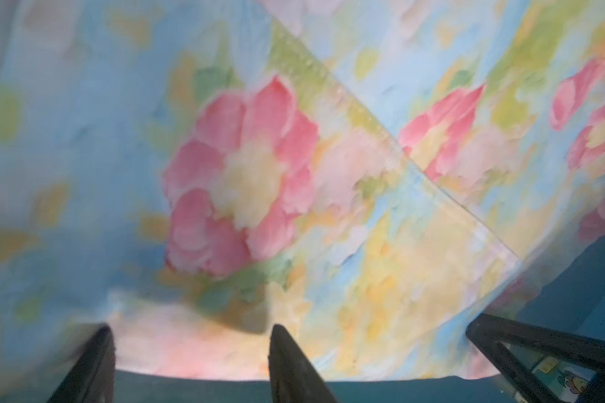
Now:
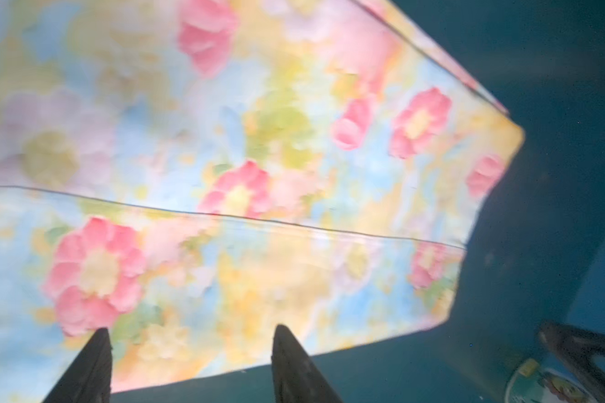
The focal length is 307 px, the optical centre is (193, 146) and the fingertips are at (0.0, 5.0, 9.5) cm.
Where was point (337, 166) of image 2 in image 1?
[537, 144]
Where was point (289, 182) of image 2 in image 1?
[484, 144]
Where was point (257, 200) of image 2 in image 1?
[445, 155]
